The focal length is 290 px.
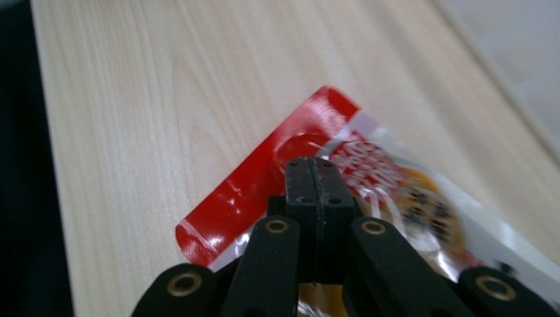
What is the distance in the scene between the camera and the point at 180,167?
13.0 centimetres

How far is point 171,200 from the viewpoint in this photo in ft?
0.411

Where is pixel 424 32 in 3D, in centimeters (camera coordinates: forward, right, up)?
(14.7, 7.4, 6.5)

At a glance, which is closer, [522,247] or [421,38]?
[522,247]

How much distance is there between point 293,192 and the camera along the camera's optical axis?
80 mm

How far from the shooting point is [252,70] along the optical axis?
14.5 cm

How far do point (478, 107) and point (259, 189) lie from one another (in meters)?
0.108

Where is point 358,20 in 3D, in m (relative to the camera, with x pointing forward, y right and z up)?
(0.151, 0.042, 0.073)

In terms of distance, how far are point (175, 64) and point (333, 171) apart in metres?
0.106

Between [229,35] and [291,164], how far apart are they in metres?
0.093

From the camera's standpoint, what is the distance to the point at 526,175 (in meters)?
0.121

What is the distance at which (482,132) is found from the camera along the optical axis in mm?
128

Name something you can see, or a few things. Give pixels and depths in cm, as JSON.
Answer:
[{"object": "glossy red-topped snack packet", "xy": [278, 172], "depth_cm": 10.5}]

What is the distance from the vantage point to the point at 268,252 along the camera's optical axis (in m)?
0.061

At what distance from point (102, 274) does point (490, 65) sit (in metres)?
0.197

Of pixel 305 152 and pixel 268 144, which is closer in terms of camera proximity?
pixel 305 152

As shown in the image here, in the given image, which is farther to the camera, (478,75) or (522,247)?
(478,75)

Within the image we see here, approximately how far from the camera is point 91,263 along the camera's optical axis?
4.66 inches
